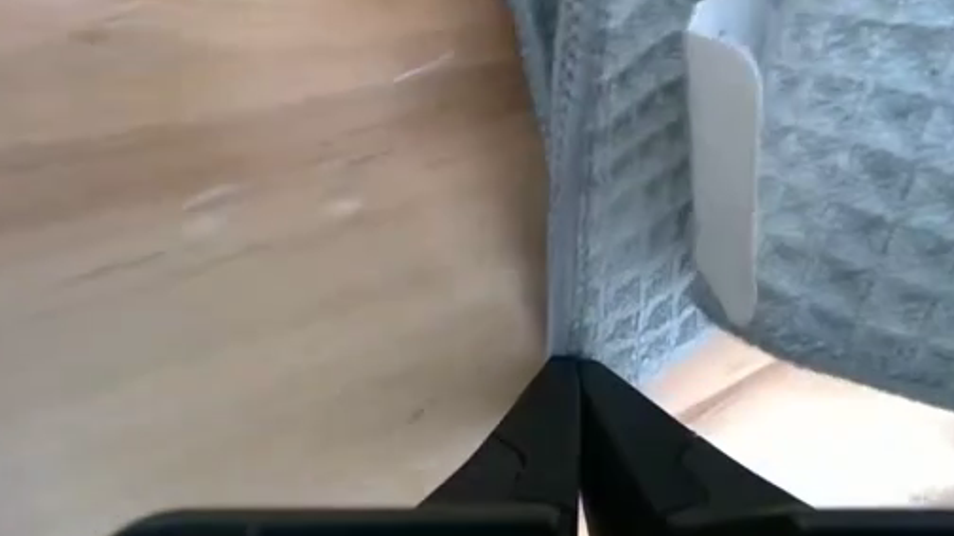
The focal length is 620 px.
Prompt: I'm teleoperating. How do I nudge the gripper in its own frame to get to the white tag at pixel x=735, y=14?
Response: 2.3 cm right / 6.3 cm up / 0.6 cm forward

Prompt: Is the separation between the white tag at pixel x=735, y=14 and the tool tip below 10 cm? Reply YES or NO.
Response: YES

